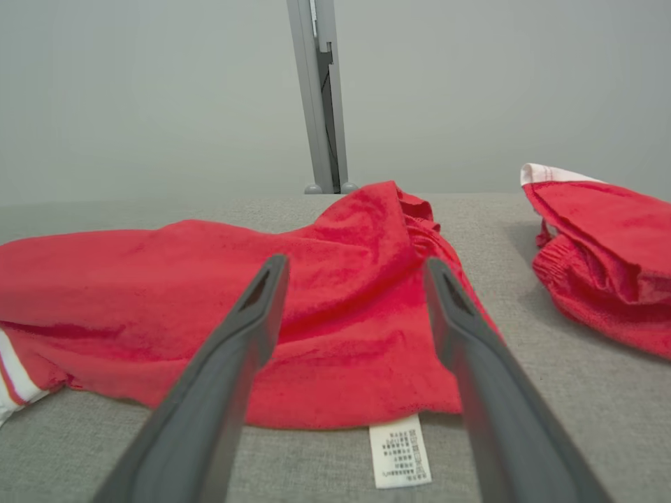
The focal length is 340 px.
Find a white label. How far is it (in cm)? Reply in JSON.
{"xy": [399, 451], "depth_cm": 15.8}
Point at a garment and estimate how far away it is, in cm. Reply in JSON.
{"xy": [193, 279], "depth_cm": 20.8}
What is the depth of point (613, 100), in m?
0.572
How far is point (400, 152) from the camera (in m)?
0.671
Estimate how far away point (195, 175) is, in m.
0.727
